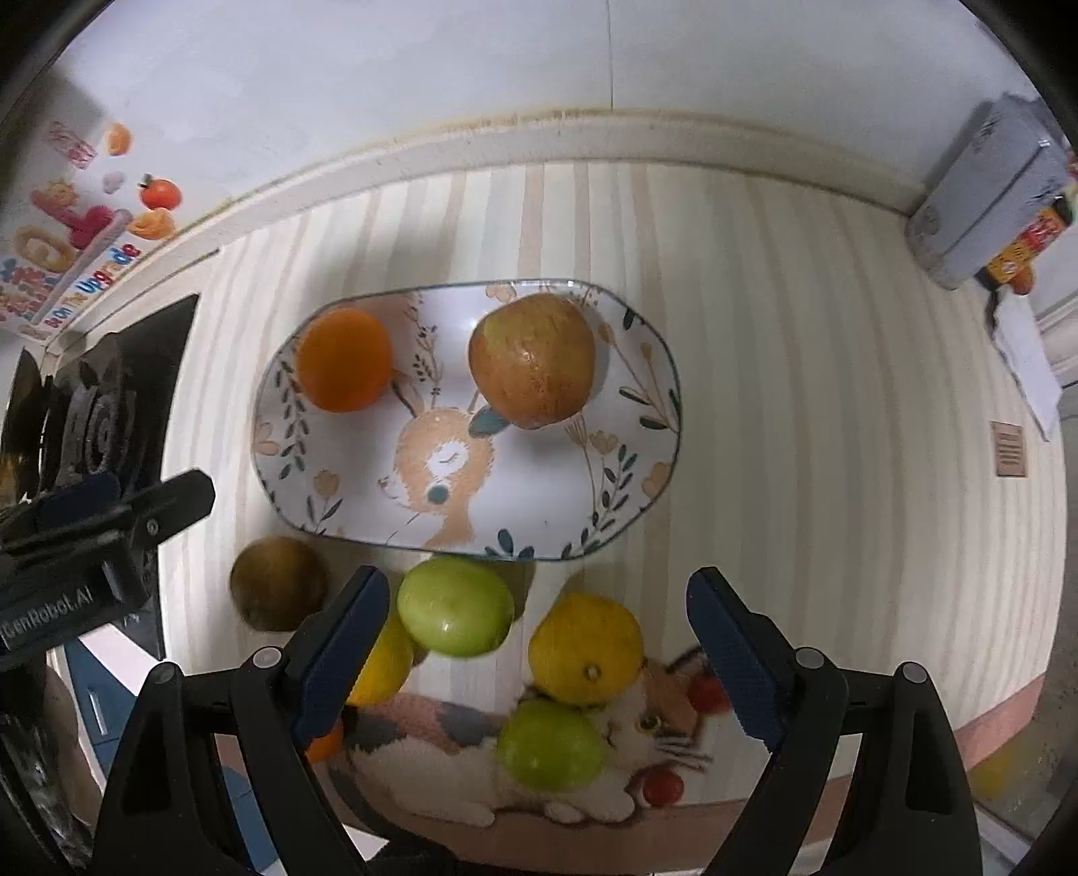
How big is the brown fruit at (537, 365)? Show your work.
Real size ≈ 6.1 cm
Endpoints: (509, 303), (562, 419)
Size in pixels = sqrt((562 - 509)^2 + (419 - 303)^2) = 128 px
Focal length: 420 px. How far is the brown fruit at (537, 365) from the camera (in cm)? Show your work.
Depth = focal length * real size / size in pixels = 420 * 6.1 / 128 = 20.0 cm
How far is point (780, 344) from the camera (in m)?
0.233
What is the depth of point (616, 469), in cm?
22.5
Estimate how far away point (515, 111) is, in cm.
23.6
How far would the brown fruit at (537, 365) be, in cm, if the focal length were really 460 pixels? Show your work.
Depth = focal length * real size / size in pixels = 460 * 6.1 / 128 = 21.9 cm
